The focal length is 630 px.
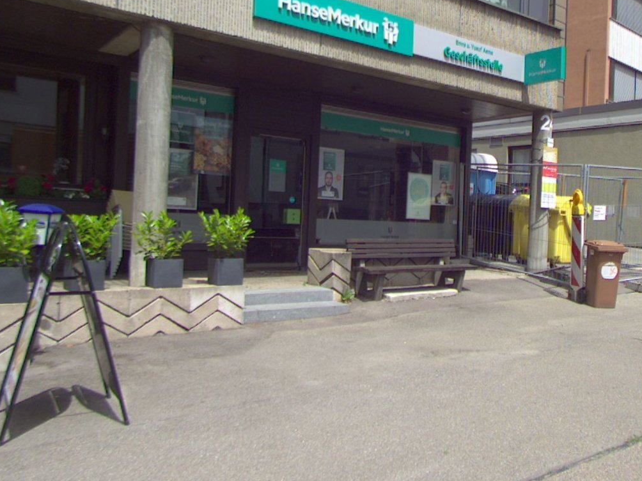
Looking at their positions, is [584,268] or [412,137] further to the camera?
[412,137]

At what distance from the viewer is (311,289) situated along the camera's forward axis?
7938 millimetres

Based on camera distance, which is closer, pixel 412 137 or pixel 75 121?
pixel 75 121

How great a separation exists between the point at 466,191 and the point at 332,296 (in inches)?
204

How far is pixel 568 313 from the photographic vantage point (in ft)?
25.9

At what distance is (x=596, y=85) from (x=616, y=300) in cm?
1664

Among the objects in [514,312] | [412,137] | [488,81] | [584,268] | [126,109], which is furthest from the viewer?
[126,109]

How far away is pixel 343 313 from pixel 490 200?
6.27 metres

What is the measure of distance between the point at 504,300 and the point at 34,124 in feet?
32.4

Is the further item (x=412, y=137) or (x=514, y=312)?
(x=412, y=137)

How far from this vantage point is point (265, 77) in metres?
9.97

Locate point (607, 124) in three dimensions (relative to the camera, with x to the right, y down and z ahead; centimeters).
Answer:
(909, -352, 1911)

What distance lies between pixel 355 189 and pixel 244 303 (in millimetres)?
8821

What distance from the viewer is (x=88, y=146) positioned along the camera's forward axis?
9.15 m

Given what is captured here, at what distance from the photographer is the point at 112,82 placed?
920 centimetres

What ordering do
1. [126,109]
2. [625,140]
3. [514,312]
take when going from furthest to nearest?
[625,140]
[126,109]
[514,312]

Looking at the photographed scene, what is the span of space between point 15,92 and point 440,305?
9377 mm

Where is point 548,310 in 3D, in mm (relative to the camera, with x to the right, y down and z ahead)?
(3005, 893, 8130)

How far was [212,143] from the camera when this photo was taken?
32.5 ft

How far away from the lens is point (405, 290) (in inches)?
333

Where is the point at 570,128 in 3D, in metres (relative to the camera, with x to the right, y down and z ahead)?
(8.34, -3.61, 20.32)

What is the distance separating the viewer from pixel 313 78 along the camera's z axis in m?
9.81

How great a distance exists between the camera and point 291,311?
24.4 feet
